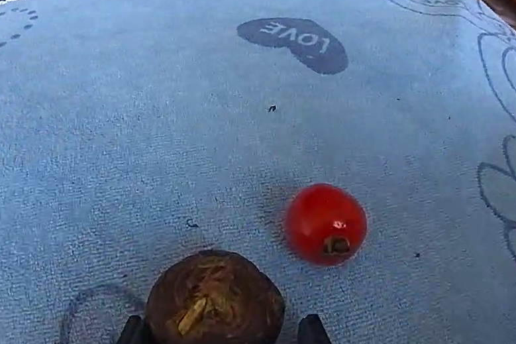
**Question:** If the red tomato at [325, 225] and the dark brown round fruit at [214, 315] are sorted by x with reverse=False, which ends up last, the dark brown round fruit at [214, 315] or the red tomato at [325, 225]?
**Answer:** the red tomato

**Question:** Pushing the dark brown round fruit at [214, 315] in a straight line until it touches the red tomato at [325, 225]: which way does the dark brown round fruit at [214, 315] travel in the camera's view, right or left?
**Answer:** right

